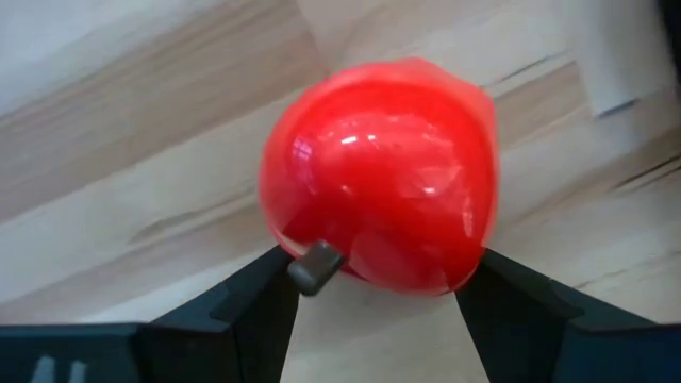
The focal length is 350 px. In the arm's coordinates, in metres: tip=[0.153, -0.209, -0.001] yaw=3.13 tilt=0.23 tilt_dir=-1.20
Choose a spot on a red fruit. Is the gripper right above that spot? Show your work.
Red fruit: at (379, 175)
Where the gripper would land: (380, 252)
Error right in the image: about -0.001 m
Error up in the image: about 0.028 m
Image right, in the arm's axes = (cos(yaw), sin(yaw)) = (cos(3.13), sin(3.13)) = (-1.000, 0.012)
Image up, in the arm's axes = (-sin(yaw), cos(yaw)) = (-0.012, -1.000)
Move = error right * image right + error up * image up = -0.001 * (-1.000, 0.012) + 0.028 * (-0.012, -1.000) = (0.001, -0.028) m
New position = tip + move = (0.153, -0.209) + (0.001, -0.028) = (0.154, -0.237) m
Distance to move = sqrt(0.001^2 + (-0.028)^2) = 0.028 m
Lined up (within 0.02 m)? 0.028 >= 0.02, so no
